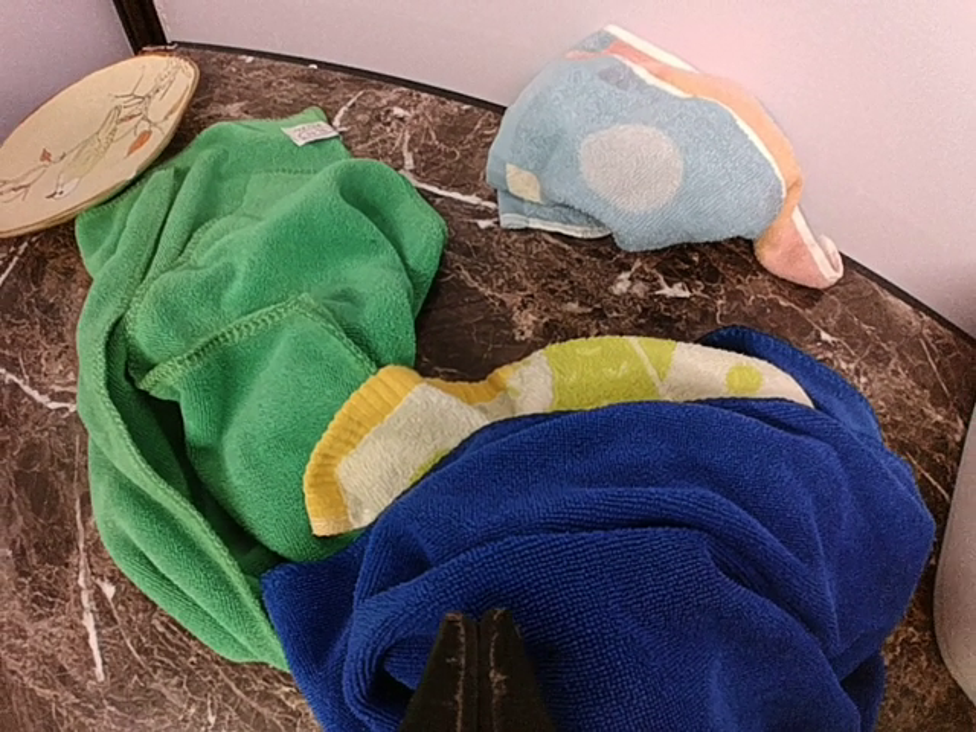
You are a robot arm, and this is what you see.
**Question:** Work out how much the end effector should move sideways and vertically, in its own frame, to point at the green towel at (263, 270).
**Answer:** left by 93 millimeters, up by 34 millimeters

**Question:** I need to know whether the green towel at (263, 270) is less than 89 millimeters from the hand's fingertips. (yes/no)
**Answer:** no

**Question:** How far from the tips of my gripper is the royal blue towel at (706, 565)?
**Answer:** roughly 57 millimeters

